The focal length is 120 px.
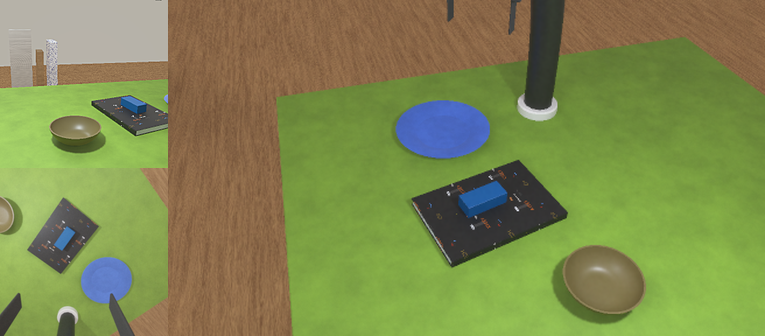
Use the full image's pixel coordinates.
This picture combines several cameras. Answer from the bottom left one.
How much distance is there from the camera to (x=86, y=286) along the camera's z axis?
0.471m

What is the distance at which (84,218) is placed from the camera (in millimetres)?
408

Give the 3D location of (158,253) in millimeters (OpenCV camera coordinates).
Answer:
(282, 4, 469)

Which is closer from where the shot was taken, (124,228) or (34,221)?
(34,221)

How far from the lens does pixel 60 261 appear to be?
43.9 centimetres

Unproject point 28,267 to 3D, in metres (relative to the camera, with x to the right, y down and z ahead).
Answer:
(-0.225, 0.061, 0.451)

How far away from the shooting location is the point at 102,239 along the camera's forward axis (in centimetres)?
44.4

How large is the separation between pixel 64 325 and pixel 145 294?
0.351 meters

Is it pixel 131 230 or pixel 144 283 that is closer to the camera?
pixel 131 230

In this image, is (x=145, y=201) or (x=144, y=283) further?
(x=144, y=283)

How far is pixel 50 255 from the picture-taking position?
16.94 inches

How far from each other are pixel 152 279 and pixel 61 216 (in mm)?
436

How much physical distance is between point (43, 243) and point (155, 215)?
1.358 ft

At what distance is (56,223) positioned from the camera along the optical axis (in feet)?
1.332

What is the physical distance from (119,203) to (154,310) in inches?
62.19

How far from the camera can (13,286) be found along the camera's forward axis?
467mm

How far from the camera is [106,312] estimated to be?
518mm
